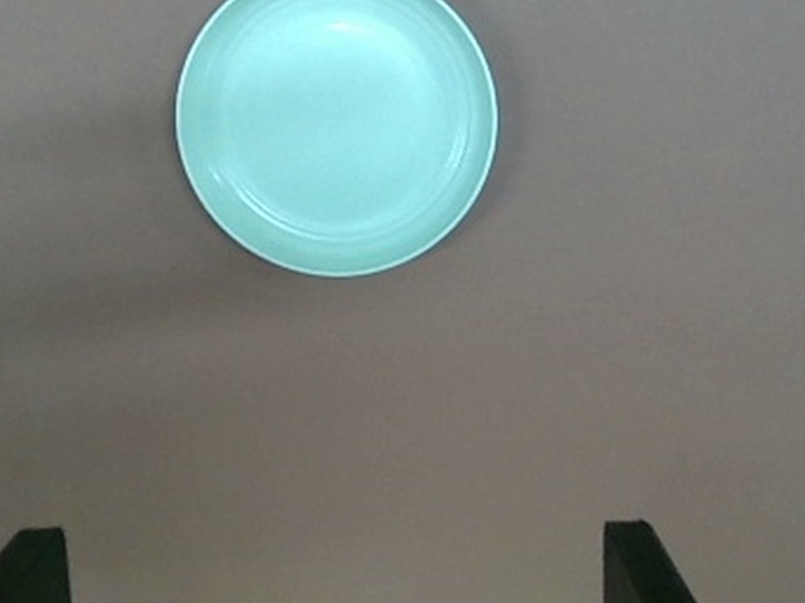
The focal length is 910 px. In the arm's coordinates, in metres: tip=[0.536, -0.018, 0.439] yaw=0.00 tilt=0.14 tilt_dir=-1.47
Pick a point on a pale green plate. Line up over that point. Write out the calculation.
Pale green plate: pixel (336, 95)
Going straight down, the gripper lands at: (379, 107)
Error right in the image ≈ -0.026 m
Error up in the image ≈ 0.008 m
Image right, in the arm's axes = (cos(yaw), sin(yaw)) = (cos(0.00), sin(0.00)) = (1.000, 0.000)
Image up, in the arm's axes = (-sin(yaw), cos(yaw)) = (0.000, 1.000)
Move = error right × image right + error up × image up = -0.026 × (1.000, 0.000) + 0.008 × (0.000, 1.000) = (-0.026, 0.008) m
New position = tip + move = (0.536, -0.018) + (-0.026, 0.008) = (0.510, -0.010) m
Distance to move = √((-0.026)² + 0.008²) = 0.027 m
Lined up already (within 0.02 m)? 0.027 ≥ 0.02, so no
